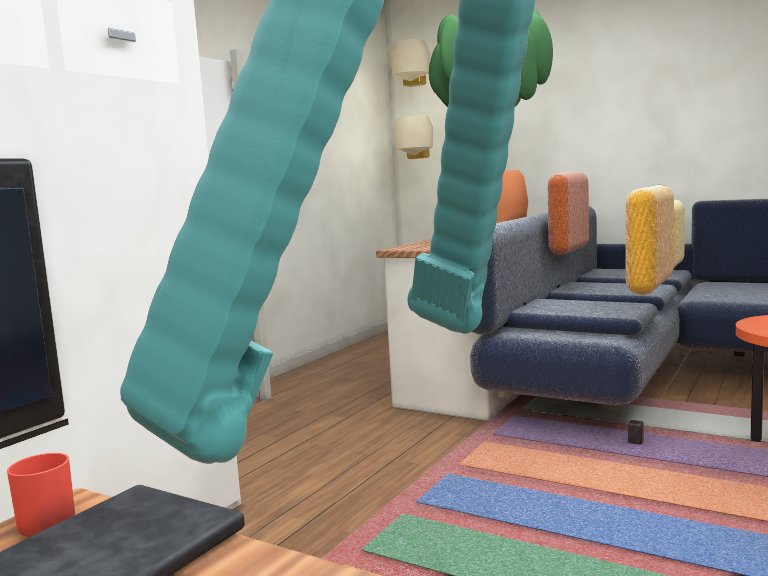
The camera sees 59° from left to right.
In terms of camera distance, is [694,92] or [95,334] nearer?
[95,334]

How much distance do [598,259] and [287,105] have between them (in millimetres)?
4831

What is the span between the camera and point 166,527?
980mm

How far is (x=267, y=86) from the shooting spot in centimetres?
22.9

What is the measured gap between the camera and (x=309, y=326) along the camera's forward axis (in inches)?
191.97

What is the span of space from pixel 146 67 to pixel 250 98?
226.4 cm

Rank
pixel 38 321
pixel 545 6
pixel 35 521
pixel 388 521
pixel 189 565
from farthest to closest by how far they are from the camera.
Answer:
1. pixel 545 6
2. pixel 388 521
3. pixel 38 321
4. pixel 35 521
5. pixel 189 565

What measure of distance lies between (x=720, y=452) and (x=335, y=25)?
313.7cm

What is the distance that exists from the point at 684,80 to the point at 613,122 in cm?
51.3

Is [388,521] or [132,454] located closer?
[132,454]

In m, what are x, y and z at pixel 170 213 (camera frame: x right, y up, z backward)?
(-0.739, 0.258, -2.371)

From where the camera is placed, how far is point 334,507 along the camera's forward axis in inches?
104.84

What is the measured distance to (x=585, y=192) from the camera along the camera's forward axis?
398.3 centimetres

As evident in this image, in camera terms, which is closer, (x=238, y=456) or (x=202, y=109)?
(x=202, y=109)

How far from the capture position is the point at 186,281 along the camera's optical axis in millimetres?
235

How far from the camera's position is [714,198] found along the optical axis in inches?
179.55

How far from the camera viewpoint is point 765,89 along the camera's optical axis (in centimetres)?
431.2

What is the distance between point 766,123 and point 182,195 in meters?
3.744

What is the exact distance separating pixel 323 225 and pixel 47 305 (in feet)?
10.149

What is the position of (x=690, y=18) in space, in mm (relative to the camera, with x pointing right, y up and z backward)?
(1997, 1756, -4464)

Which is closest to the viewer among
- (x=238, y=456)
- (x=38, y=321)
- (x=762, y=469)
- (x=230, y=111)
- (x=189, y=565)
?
(x=230, y=111)

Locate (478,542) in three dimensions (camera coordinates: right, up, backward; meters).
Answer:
(0.316, -0.852, -2.295)

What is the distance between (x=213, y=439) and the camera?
236 millimetres
